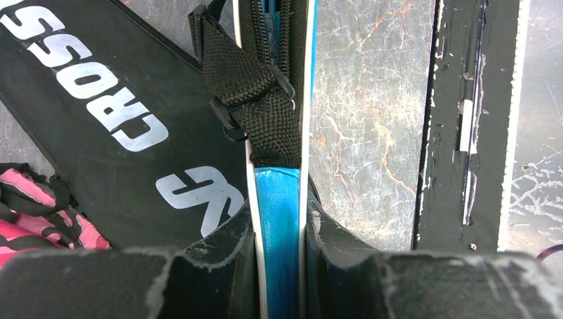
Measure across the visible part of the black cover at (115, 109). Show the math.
True span ≈ 19.2 cm
Opposite edges: (49, 159), (188, 55)
Span in the image = √((188 - 49)² + (159 - 55)²) = 174 px
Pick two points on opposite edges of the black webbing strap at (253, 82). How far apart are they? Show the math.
True span ≈ 2.2 cm
Opposite edges: (220, 106), (275, 68)
Span in the image = √((275 - 220)² + (106 - 68)²) = 67 px
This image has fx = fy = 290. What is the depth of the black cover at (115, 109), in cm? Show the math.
Depth = focal length × true span / span in the image = 290 × 19.2 / 174 = 32.0 cm
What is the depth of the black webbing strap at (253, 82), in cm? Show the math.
Depth = focal length × true span / span in the image = 290 × 2.2 / 67 = 9.5 cm
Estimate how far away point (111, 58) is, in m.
0.331
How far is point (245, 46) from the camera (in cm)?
10.3
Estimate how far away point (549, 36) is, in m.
0.396
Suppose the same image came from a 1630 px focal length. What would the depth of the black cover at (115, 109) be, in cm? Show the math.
Depth = focal length × true span / span in the image = 1630 × 19.2 / 174 = 179.9 cm
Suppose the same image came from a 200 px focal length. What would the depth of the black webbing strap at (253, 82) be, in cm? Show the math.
Depth = focal length × true span / span in the image = 200 × 2.2 / 67 = 6.6 cm
